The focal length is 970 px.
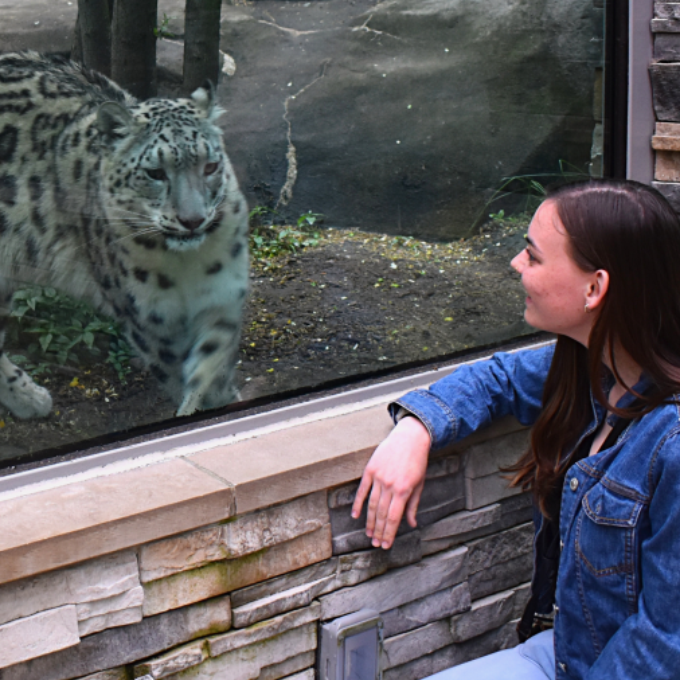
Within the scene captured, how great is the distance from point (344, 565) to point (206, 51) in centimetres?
121

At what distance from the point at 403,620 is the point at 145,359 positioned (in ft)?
3.02

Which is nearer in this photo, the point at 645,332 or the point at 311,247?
the point at 645,332

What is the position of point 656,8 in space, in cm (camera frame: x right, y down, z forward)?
(99, -104, 307)

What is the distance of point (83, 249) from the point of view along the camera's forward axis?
210cm

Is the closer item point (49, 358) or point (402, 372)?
point (49, 358)

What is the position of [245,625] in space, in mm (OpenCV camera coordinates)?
(-209, 630, 2117)

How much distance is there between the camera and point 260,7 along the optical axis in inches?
84.9

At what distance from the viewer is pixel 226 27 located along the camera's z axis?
214cm

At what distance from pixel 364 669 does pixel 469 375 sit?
29.2 inches

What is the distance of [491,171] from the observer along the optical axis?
2772 millimetres

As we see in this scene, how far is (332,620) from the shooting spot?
2.27 m

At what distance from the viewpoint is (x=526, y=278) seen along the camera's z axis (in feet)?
6.45

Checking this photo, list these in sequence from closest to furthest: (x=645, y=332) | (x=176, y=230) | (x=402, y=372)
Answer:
(x=645, y=332) < (x=176, y=230) < (x=402, y=372)

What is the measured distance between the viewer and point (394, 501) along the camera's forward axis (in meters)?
2.12

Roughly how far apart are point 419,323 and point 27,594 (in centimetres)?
135

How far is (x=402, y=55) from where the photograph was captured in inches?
97.3

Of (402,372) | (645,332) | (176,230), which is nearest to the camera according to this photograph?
(645,332)

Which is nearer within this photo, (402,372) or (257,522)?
(257,522)

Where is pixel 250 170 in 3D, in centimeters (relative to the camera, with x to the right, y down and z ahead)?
(-21, -39, 223)

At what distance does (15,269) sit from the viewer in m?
2.04

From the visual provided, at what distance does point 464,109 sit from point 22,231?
1.26 meters

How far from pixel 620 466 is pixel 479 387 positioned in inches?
21.1
